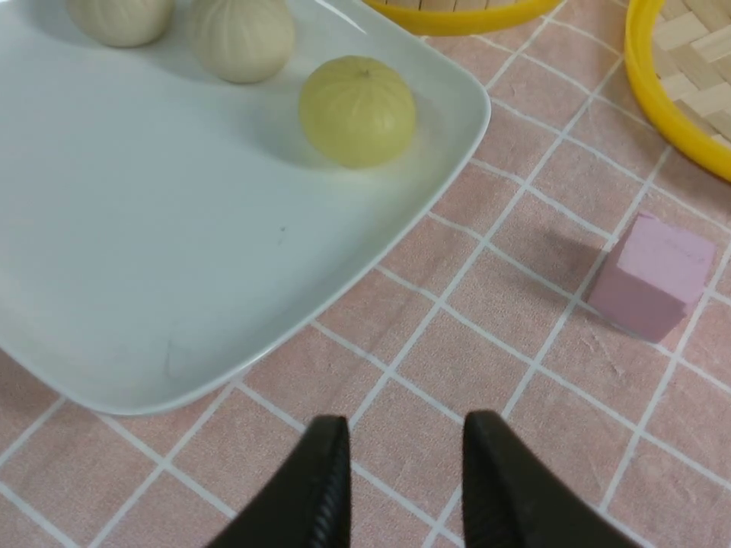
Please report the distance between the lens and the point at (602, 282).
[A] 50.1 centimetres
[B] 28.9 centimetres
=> B
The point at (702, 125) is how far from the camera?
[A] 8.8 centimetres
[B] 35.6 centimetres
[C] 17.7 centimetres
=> B
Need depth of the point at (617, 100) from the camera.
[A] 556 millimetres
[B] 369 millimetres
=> B
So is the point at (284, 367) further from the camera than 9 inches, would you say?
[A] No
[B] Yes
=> B
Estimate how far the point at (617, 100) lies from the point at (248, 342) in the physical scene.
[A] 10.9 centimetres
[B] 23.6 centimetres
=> B
